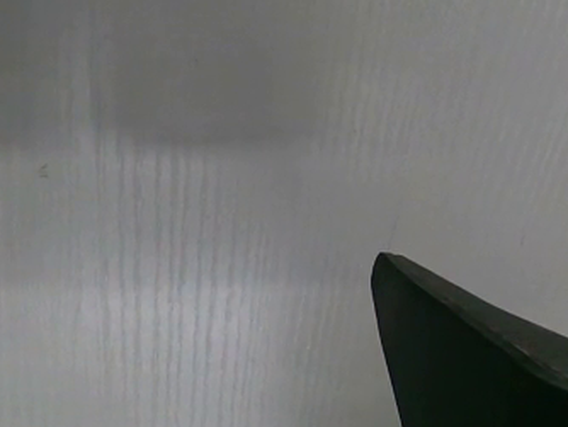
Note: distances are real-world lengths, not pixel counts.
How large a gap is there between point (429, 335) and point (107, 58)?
104 millimetres

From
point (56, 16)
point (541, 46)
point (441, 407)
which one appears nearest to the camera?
point (441, 407)

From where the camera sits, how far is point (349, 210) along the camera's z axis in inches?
7.91

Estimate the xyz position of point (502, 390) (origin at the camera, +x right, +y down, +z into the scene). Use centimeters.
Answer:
(2.9, 2.4, 9.6)

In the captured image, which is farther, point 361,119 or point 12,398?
point 12,398

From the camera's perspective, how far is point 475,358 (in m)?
0.105

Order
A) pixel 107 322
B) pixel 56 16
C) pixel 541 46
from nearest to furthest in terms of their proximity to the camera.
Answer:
pixel 56 16, pixel 541 46, pixel 107 322

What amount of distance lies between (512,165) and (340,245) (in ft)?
0.177

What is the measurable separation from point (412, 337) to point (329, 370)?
4.09 inches

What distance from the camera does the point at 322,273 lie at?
0.211 m

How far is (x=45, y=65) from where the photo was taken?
16.5 centimetres

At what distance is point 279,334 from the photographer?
0.725 feet

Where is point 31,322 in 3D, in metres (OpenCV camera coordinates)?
(-0.081, 0.035, 0.205)

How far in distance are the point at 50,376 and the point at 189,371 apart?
0.047 metres

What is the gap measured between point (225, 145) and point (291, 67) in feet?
0.092

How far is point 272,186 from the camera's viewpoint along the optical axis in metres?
0.193

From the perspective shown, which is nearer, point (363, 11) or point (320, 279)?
point (363, 11)

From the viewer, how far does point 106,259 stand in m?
0.197

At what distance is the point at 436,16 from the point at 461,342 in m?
0.097

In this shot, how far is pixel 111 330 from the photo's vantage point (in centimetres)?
21.1

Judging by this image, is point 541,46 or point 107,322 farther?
point 107,322

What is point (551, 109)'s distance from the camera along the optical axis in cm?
19.4

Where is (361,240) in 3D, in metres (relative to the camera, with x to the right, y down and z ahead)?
(0.023, 0.008, 0.207)
